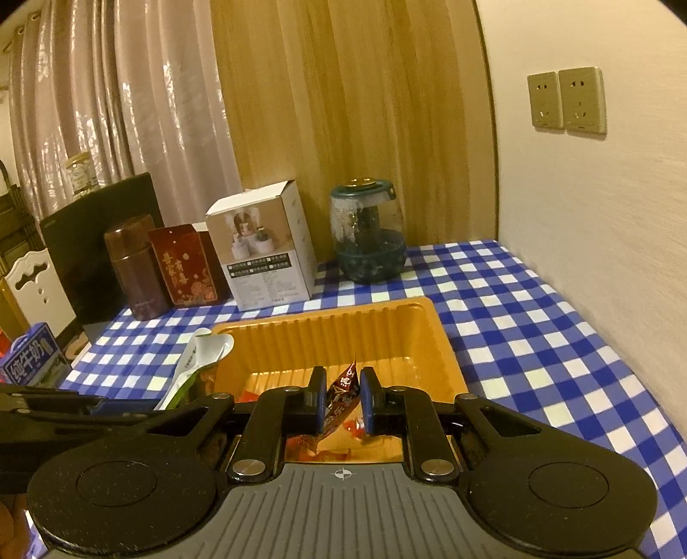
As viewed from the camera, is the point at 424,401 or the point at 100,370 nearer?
the point at 424,401

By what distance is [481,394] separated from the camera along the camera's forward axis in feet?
0.996

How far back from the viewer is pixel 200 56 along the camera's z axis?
1.058 m

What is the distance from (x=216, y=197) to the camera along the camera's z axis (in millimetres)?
1417

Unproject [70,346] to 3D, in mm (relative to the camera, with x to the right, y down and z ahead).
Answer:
(-1274, 231, 1081)

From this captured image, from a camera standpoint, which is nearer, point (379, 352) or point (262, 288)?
point (379, 352)

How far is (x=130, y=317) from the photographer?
1.925 feet

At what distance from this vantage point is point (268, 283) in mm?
521

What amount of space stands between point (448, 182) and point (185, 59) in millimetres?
1362

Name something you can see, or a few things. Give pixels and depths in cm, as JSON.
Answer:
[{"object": "candy", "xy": [341, 397], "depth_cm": 14.0}]

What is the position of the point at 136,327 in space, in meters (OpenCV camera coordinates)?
(-0.417, 0.060, 0.549)

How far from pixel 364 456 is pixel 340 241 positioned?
35.8 cm

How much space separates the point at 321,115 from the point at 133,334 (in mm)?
541

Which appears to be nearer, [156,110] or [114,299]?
[114,299]

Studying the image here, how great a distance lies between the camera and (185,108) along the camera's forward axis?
1.172 metres

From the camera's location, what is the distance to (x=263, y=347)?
1.266 feet

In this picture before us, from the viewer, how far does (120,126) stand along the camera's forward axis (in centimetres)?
112.8

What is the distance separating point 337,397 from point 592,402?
0.292 meters
